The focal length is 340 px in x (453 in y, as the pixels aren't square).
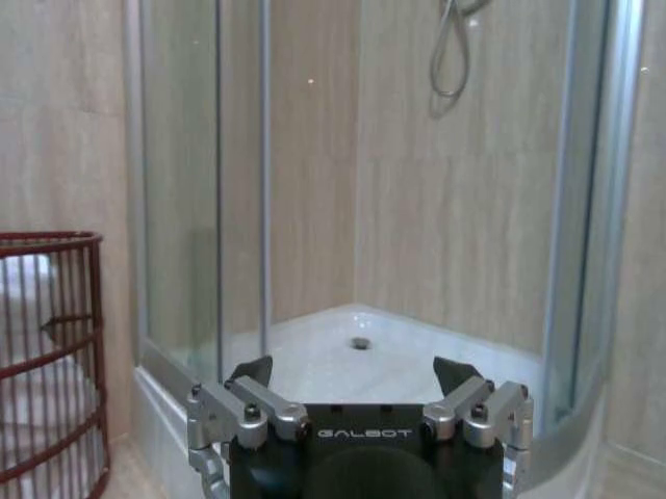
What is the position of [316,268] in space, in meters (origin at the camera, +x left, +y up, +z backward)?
(0.085, -0.042, -1.295)

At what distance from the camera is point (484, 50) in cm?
107.4

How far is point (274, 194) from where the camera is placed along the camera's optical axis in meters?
1.13

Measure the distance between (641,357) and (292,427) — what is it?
106.3 cm

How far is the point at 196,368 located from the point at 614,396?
1.03 m

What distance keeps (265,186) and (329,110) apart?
0.81m

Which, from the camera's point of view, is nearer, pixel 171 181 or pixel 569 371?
pixel 569 371

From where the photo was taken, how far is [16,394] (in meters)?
0.54

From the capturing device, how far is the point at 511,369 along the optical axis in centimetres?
96.9

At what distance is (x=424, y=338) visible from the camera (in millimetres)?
1179

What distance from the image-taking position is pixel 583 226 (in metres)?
0.59

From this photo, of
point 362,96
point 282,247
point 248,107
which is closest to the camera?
point 248,107

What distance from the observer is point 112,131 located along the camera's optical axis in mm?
788

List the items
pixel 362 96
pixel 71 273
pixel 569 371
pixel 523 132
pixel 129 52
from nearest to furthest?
1. pixel 569 371
2. pixel 71 273
3. pixel 129 52
4. pixel 523 132
5. pixel 362 96

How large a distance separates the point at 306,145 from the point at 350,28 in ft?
1.40

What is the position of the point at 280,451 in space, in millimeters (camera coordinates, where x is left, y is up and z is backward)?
(22, -55, -125)

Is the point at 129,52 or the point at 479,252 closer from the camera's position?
the point at 129,52

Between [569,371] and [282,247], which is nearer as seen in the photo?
[569,371]

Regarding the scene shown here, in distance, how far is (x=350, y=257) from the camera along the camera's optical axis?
4.688ft

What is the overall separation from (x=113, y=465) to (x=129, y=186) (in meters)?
0.50

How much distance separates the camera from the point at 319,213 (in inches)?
50.81

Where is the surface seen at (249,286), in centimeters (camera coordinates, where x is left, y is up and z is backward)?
(15.4, -4.1, -57.8)

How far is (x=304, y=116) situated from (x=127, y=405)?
85.1 centimetres
